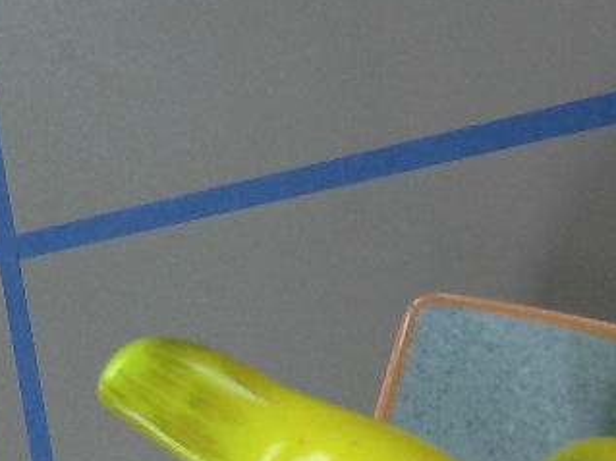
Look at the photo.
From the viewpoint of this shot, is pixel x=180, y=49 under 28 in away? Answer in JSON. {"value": true}
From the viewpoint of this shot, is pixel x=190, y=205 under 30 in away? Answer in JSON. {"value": true}
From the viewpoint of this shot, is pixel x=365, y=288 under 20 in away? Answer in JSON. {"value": true}
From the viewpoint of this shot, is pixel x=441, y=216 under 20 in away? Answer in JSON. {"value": true}
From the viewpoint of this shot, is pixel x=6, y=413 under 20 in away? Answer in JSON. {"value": true}
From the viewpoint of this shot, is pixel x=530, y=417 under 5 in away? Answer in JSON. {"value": false}
